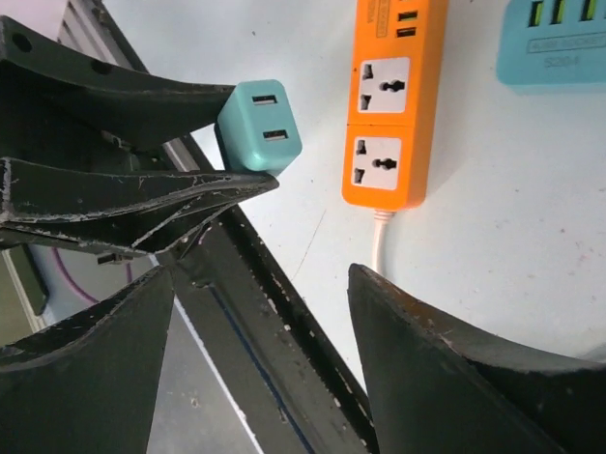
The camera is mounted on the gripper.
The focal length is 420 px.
If this photo were printed on thin paper, held up to a light and viewed from the back, on which side would the orange power strip be: left or right? left
Rotate this picture by 180°. Which side is the teal plug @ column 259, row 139 on relative to the orange power strip, left or right? right
Suppose the photo is turned upside down. Does the teal plug end up nearer the top than the orange power strip? yes
After rotating the image 180 degrees, would the teal plug be shown higher than the orange power strip? yes
